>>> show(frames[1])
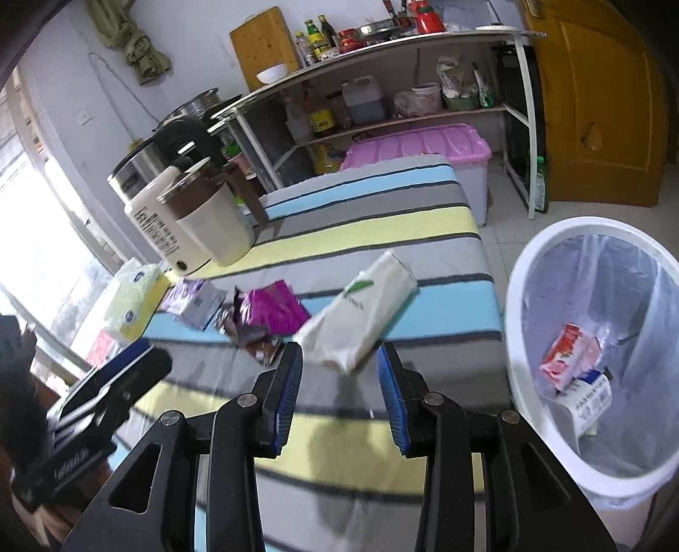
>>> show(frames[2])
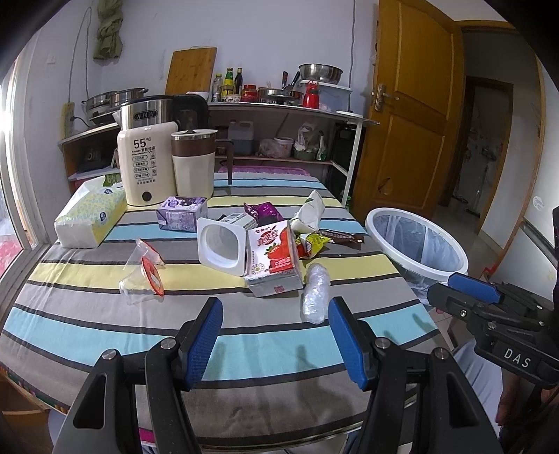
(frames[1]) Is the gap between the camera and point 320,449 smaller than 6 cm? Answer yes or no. no
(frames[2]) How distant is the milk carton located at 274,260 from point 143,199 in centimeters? 33 cm
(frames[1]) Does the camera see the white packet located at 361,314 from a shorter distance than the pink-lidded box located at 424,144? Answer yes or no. yes
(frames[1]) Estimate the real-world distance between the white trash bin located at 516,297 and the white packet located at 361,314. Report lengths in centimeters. 11 cm
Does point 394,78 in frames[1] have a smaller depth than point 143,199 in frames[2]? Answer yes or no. no
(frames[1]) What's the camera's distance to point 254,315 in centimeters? 20 cm
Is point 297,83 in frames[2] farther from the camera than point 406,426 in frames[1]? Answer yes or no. yes
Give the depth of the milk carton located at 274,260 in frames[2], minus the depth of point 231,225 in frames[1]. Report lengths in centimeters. -11 cm
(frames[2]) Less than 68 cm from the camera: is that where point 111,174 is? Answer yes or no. no
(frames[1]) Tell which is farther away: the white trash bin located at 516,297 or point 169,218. point 169,218
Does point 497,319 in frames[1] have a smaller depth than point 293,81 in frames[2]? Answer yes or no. yes
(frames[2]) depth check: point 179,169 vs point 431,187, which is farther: point 431,187
